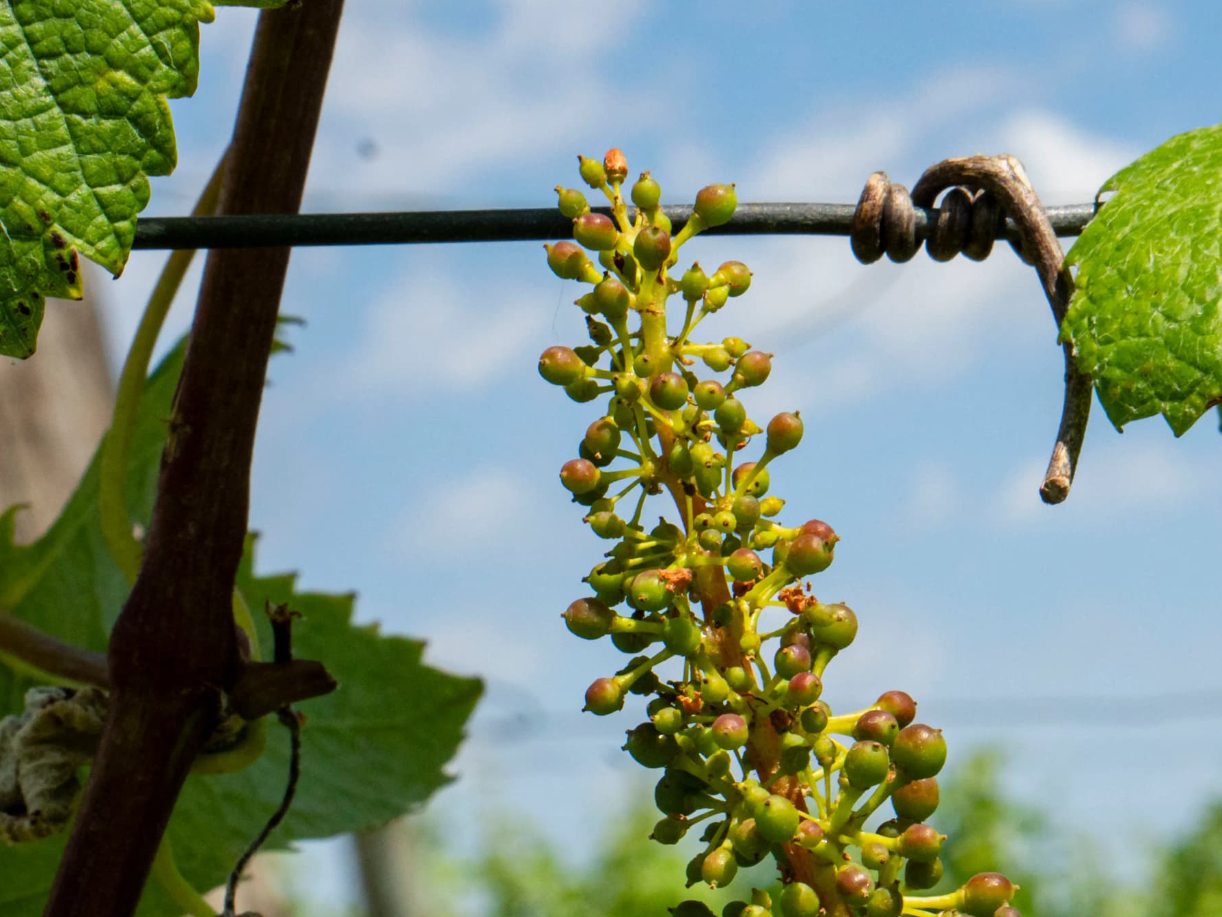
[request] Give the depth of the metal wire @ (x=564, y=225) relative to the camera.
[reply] Roughly 314 millimeters.
